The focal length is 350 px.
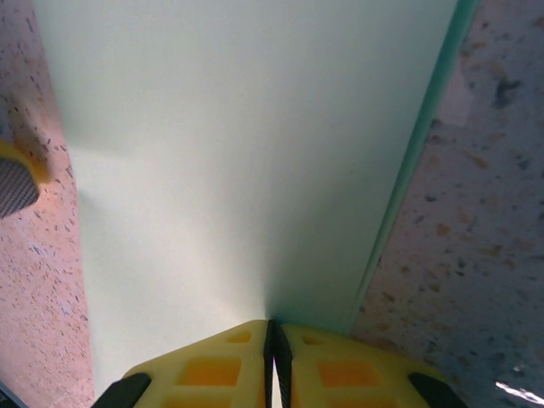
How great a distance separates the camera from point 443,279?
0.201 ft

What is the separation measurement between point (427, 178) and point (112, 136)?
79 millimetres

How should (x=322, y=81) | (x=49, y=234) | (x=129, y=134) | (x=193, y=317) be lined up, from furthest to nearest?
1. (x=49, y=234)
2. (x=193, y=317)
3. (x=129, y=134)
4. (x=322, y=81)

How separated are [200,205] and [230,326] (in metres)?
0.039

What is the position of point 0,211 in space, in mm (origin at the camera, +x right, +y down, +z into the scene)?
(-92, 2, 117)

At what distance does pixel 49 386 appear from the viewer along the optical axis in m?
0.267

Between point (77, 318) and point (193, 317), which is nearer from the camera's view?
point (193, 317)

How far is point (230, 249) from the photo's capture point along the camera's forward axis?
0.087 m

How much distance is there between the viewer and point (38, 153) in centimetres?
12.1

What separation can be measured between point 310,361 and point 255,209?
3.3 cm

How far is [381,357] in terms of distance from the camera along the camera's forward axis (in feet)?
0.223

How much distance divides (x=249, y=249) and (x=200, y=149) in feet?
0.085

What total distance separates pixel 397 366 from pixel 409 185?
0.112 feet

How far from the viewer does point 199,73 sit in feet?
0.230

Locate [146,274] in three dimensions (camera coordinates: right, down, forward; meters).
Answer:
(-0.041, 0.023, 0.114)

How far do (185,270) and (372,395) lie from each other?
63mm

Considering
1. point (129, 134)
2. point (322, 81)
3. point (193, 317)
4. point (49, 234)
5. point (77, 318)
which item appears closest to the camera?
point (322, 81)

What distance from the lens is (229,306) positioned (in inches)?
3.85

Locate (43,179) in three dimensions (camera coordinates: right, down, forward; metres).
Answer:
(-0.084, -0.009, 0.127)

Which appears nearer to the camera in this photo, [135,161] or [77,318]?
[135,161]

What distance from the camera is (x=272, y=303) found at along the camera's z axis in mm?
87

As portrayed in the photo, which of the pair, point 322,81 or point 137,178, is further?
point 137,178

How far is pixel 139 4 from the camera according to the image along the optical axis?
2.81 inches
